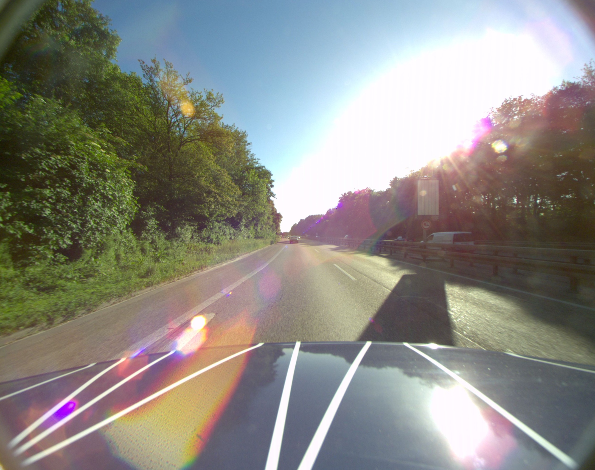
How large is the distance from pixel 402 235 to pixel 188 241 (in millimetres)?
41430

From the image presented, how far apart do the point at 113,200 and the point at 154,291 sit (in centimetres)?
477

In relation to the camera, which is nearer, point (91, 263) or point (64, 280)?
point (64, 280)

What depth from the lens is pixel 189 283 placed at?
809cm

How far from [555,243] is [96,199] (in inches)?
1260

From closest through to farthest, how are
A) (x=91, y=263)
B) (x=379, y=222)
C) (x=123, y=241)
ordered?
(x=91, y=263), (x=123, y=241), (x=379, y=222)

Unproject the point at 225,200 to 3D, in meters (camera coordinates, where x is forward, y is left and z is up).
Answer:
(17.30, 6.02, 3.05)

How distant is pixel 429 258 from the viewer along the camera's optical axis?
33.0 feet

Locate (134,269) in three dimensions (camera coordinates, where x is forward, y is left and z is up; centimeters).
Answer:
(863, 679, -135)

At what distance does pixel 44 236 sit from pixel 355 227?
215 feet

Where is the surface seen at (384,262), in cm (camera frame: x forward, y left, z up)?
(1169, -482, -141)

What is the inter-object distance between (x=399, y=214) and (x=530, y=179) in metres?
21.8

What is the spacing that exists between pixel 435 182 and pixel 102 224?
16.5 m

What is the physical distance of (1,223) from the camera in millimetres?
5795

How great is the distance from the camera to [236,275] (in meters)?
9.35

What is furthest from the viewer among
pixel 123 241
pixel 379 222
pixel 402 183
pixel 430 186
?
pixel 379 222

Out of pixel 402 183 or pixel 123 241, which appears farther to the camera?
pixel 402 183

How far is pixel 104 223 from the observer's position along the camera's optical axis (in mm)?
9268

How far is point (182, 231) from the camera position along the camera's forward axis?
15.5 m

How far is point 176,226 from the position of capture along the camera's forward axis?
1494 cm

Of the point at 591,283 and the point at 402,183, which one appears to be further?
the point at 402,183

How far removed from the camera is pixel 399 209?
147 feet

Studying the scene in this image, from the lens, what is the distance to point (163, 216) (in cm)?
1270
